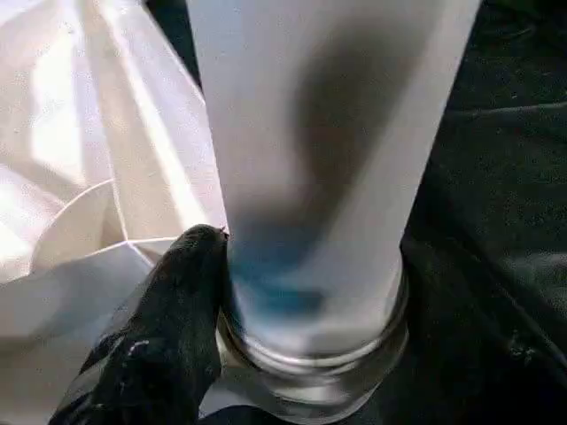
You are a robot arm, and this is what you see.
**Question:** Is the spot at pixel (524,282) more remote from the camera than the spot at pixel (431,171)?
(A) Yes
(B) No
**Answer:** (B)

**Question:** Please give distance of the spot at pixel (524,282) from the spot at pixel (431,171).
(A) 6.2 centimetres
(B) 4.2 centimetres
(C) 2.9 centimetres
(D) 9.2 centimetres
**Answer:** (D)

